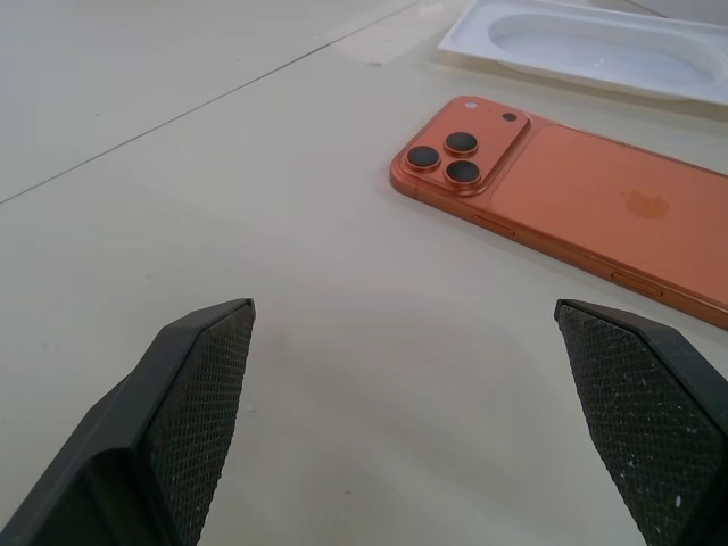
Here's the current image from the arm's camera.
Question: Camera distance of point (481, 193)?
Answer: The camera is 183 mm from point (481, 193).

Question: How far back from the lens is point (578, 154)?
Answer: Roughly 195 mm from the viewpoint.

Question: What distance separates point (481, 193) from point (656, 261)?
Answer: approx 68 mm

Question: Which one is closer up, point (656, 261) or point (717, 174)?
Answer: Point (656, 261), I think.

